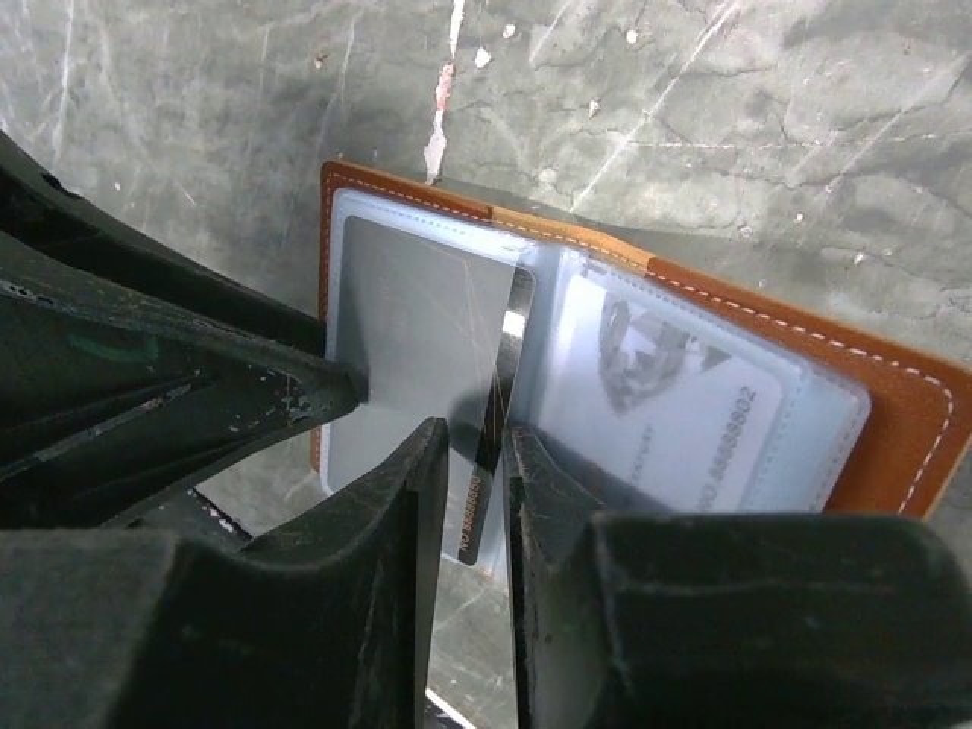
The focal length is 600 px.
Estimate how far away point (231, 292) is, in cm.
15.8
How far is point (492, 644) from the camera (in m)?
0.186
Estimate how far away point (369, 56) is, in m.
0.153
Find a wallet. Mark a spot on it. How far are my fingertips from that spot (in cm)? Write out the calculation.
Where the fingertips would meet: at (484, 427), depth ≈ 14.9 cm
Wallet: at (899, 401), depth ≈ 10.4 cm
Forward = object depth - fingertip depth = 10.4 - 14.9 = -4.5 cm
Right of the fingertips ≈ 7.4 cm
Down from the fingertips ≈ -1.0 cm
Total distance = √(forward² + right² + down²) = √((-4.5)² + 7.4² + (-1.0)²) = 8.7 cm
